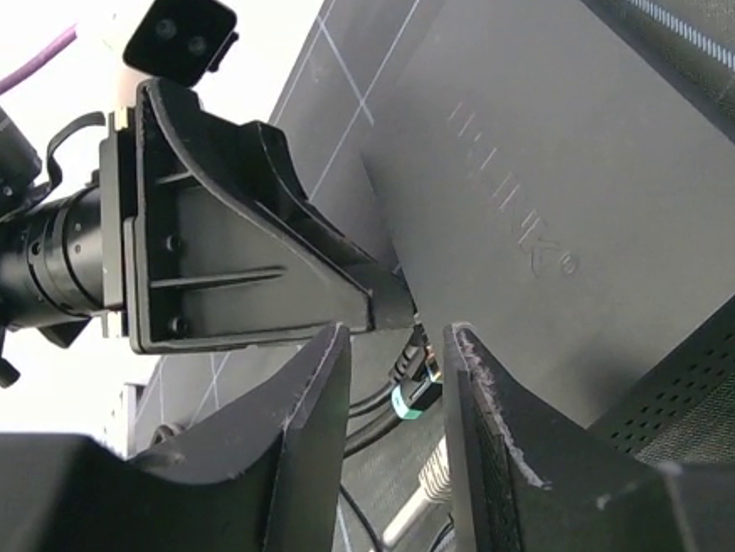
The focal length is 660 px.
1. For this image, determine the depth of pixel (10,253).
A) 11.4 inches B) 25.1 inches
A
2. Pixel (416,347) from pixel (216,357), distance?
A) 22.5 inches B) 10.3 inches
B
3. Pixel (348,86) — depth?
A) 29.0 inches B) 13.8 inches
B
